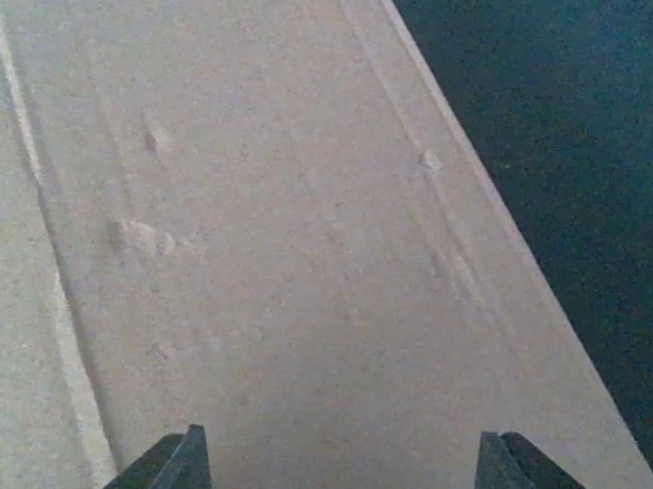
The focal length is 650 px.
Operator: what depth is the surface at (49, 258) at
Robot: 0.132 meters
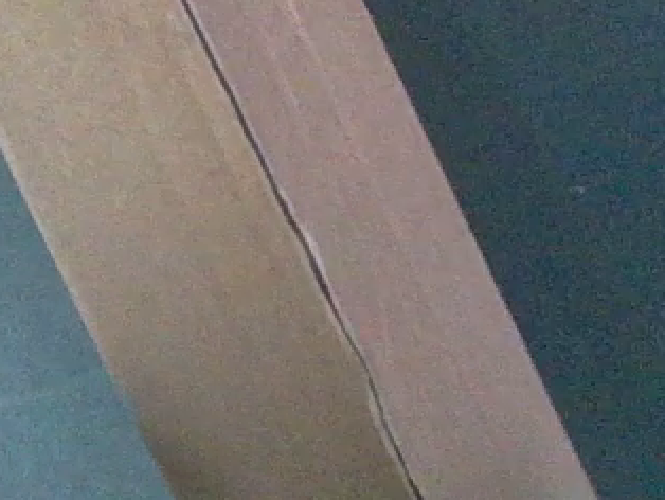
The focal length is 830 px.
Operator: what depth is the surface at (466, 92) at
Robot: 0.216 meters
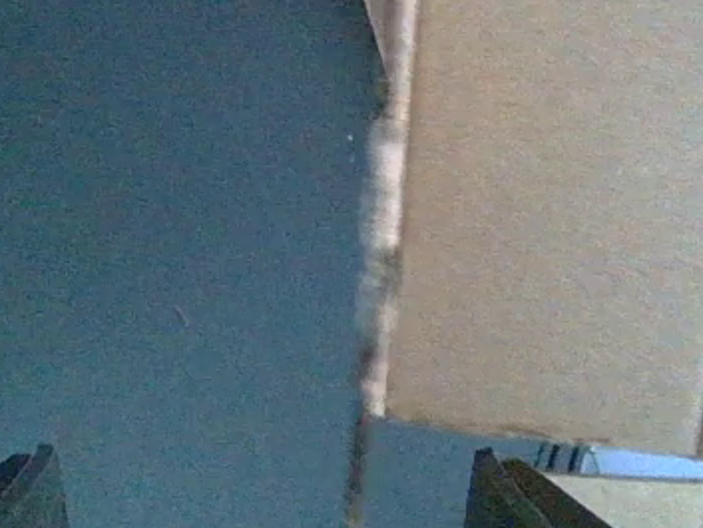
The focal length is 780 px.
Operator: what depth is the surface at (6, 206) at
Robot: 0.214 meters
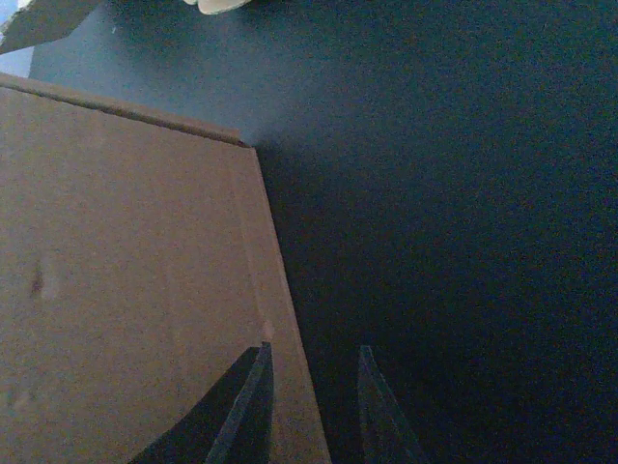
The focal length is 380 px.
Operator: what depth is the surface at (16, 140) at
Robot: 0.084 meters
